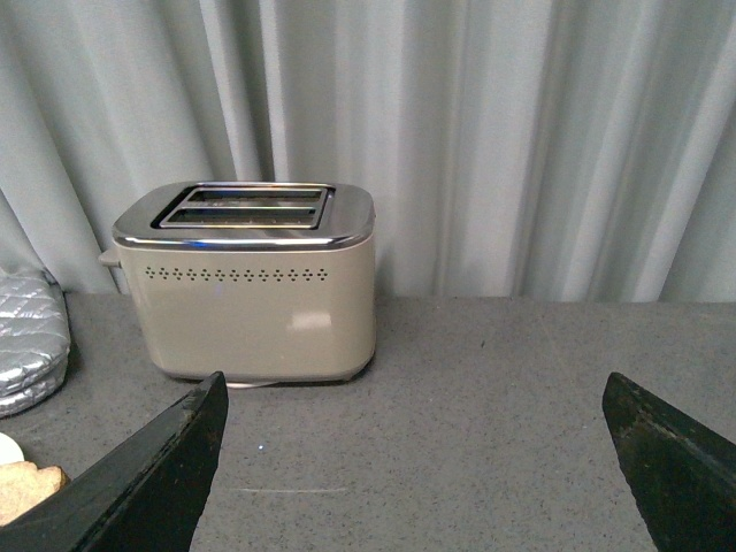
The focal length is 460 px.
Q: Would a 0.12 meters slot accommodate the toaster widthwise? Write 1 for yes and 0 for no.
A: 0
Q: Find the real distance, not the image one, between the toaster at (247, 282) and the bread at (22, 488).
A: Roughly 0.245 meters in a straight line.
